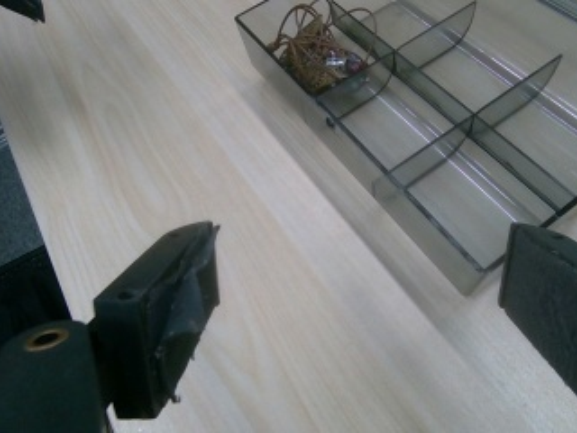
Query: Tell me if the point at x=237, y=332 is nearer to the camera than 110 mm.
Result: Nope
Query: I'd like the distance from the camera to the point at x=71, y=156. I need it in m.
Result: Approx. 0.253 m
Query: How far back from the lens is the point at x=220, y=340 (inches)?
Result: Approx. 7.2 in
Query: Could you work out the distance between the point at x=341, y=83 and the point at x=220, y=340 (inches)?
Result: Approx. 5.5 in
